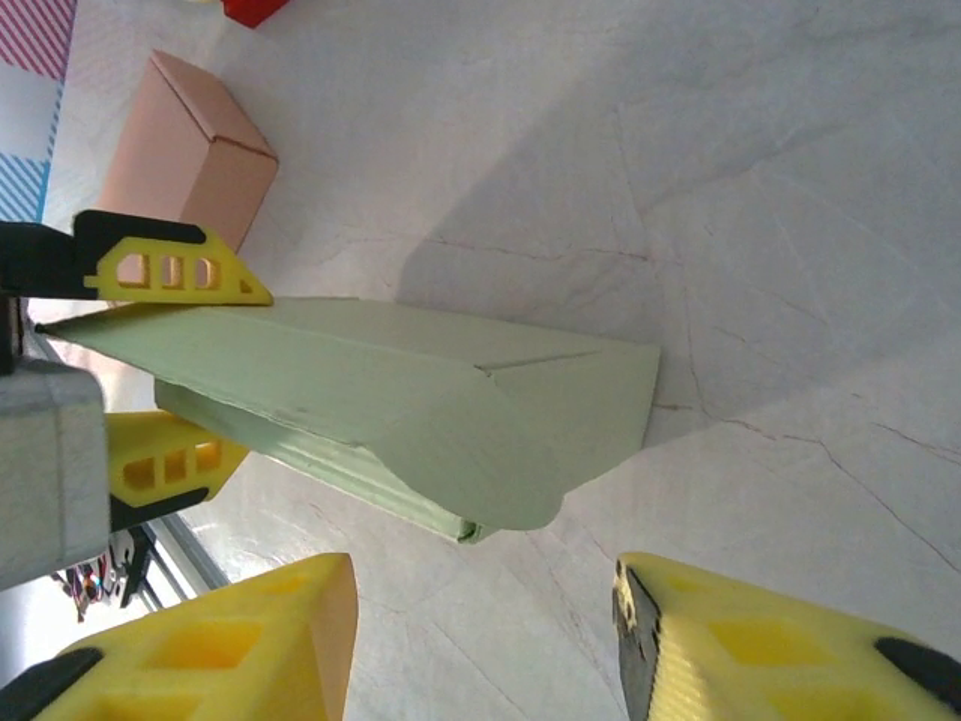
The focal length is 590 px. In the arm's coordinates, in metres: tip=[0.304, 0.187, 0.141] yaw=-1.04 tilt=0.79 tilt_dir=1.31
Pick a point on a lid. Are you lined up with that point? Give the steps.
Lid: pixel (198, 89)
Spot straight below the gripper: (703, 485)
Offset right in the picture ~ -0.276 m
Offset up in the picture ~ 0.218 m
Picture right, in the arm's axes = (cos(yaw), sin(yaw)) = (cos(-1.04), sin(-1.04)) = (0.506, -0.862)
Picture up, in the arm's axes = (-sin(yaw), cos(yaw)) = (0.862, 0.506)
Move = offset right * picture right + offset up * picture up = -0.276 * (0.506, -0.862) + 0.218 * (0.862, 0.506) = (0.048, 0.348) m
Target = tip + move = (0.304, 0.187) + (0.048, 0.348) = (0.352, 0.535) m
Distance to move = sqrt(0.048**2 + 0.348**2) = 0.351 m
Lined up (within 0.02 m)? 0.351 >= 0.02, so no
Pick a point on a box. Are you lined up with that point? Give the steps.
Box: pixel (195, 164)
Spot straight below the gripper: (703, 485)
Offset right in the picture ~ -0.256 m
Offset up in the picture ~ 0.163 m
Picture right, in the arm's axes = (cos(yaw), sin(yaw)) = (cos(-1.04), sin(-1.04)) = (0.506, -0.862)
Picture up, in the arm's axes = (-sin(yaw), cos(yaw)) = (0.862, 0.506)
Move = offset right * picture right + offset up * picture up = -0.256 * (0.506, -0.862) + 0.163 * (0.862, 0.506) = (0.011, 0.303) m
Target = tip + move = (0.304, 0.187) + (0.011, 0.303) = (0.315, 0.490) m
Distance to move = sqrt(0.011**2 + 0.303**2) = 0.303 m
Lined up (within 0.02 m)? 0.303 >= 0.02, so no
